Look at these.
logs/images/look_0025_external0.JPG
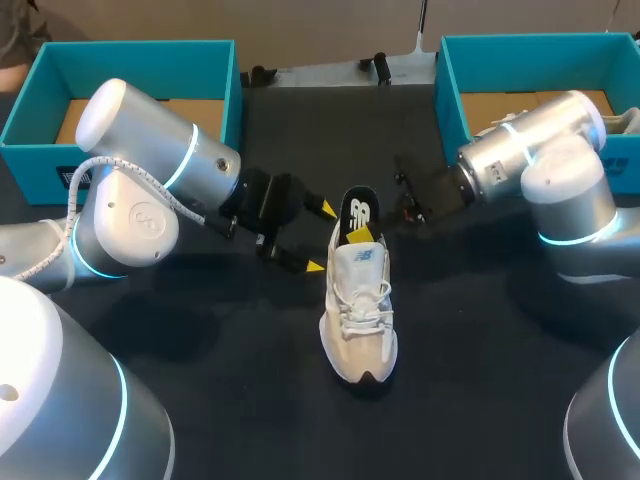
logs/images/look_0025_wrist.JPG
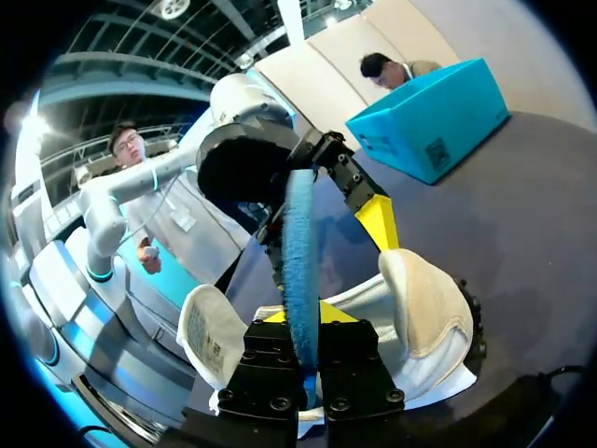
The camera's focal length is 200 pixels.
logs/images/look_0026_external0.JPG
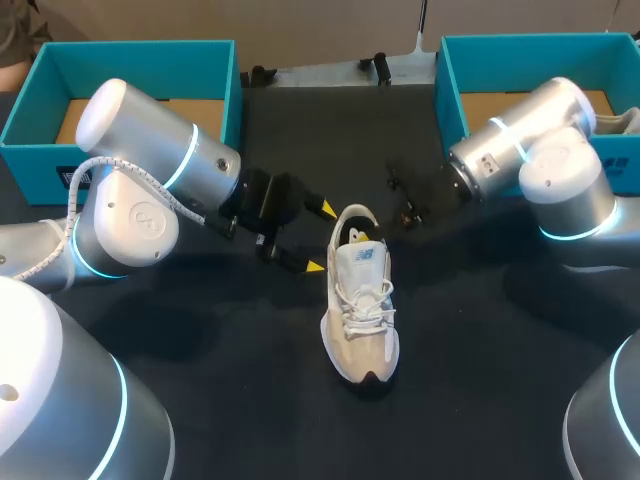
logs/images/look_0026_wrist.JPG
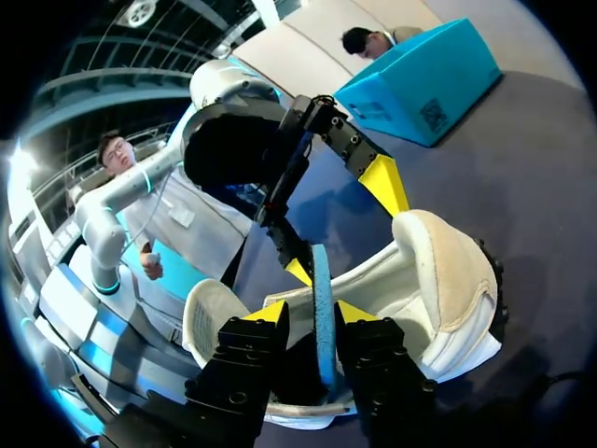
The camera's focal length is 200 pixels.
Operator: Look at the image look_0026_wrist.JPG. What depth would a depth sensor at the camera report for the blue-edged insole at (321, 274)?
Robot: 9.7 cm
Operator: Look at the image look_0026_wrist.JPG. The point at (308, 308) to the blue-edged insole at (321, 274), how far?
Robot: 4.6 cm
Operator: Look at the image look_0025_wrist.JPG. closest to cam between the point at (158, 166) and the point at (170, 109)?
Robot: The point at (158, 166)
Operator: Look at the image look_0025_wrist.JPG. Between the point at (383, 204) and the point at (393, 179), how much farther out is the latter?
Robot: 26.9 cm
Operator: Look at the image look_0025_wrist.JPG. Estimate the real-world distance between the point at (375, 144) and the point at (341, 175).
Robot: 35.4 cm
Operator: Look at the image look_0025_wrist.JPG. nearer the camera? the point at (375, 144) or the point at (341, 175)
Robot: The point at (341, 175)
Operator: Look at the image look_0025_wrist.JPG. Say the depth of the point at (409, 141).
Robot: 25.0 cm
